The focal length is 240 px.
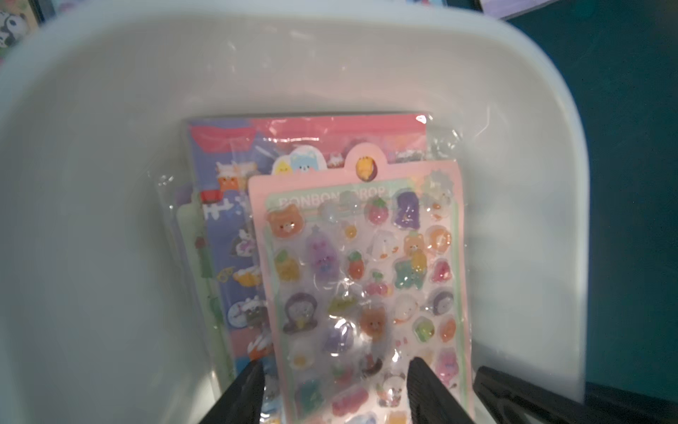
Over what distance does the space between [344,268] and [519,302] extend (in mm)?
75

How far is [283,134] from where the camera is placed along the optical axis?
0.087m

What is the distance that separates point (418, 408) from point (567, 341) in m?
0.060

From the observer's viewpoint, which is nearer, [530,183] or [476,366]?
[530,183]

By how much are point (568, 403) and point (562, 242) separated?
6.0 cm

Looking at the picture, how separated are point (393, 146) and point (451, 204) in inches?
1.48

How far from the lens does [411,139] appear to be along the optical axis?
0.335ft

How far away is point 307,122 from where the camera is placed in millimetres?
89

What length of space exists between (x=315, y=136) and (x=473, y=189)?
0.075 metres

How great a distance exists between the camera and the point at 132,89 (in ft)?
0.205

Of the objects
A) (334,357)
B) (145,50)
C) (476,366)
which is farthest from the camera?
(476,366)

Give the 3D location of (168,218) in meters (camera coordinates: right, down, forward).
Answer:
(-0.063, -0.001, 0.089)

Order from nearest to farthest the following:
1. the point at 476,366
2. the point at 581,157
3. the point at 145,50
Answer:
1. the point at 145,50
2. the point at 581,157
3. the point at 476,366

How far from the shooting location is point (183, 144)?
3.38 inches

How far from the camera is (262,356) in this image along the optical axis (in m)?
0.094

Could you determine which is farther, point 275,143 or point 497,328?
point 497,328

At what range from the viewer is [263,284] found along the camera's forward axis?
0.091 metres

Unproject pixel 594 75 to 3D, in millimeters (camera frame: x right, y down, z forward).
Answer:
(189, -101, 173)

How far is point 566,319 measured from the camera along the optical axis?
8.5 centimetres

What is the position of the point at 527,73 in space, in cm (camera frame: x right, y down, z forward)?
(6.1, -4.5, 7.6)

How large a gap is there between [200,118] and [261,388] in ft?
0.301

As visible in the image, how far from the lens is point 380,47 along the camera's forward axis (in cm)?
7.0
